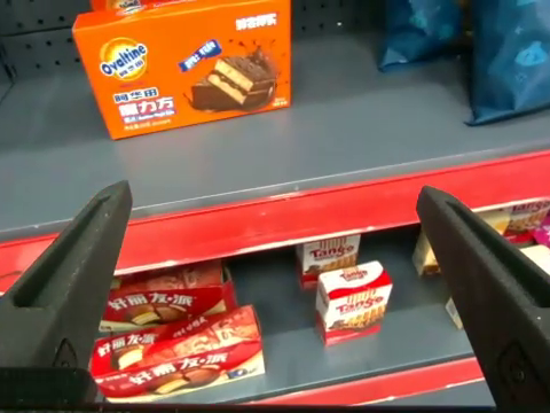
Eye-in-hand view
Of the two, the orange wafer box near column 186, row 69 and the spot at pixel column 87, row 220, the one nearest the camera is the spot at pixel column 87, row 220.
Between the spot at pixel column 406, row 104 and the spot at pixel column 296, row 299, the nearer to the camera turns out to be the spot at pixel column 406, row 104.
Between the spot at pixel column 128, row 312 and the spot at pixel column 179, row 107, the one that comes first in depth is the spot at pixel column 179, row 107.
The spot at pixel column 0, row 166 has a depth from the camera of 0.333 m.
